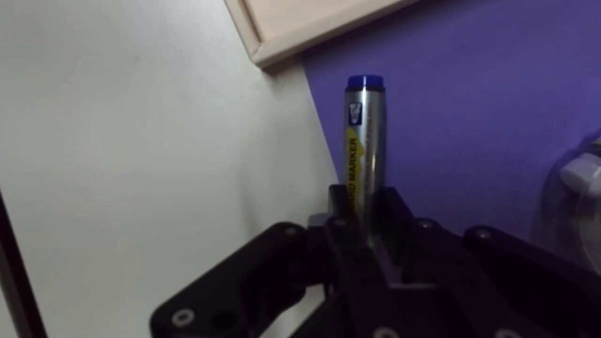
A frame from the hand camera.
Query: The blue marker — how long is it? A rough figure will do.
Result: 8 cm
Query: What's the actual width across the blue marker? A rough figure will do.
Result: 2 cm
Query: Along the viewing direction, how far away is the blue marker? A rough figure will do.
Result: 16 cm
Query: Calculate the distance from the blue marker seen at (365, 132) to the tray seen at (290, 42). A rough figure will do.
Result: 5 cm
